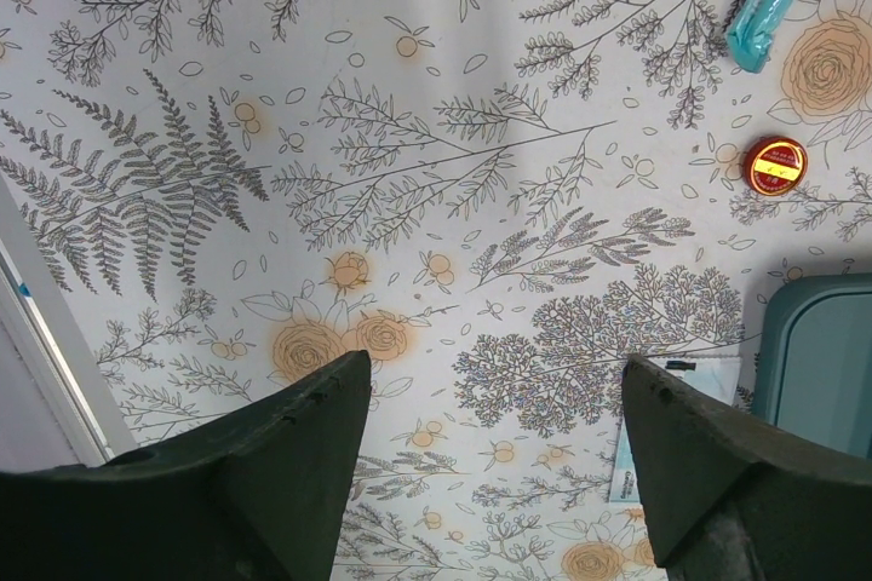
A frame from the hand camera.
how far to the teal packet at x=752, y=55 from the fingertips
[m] Approx. 0.169 m
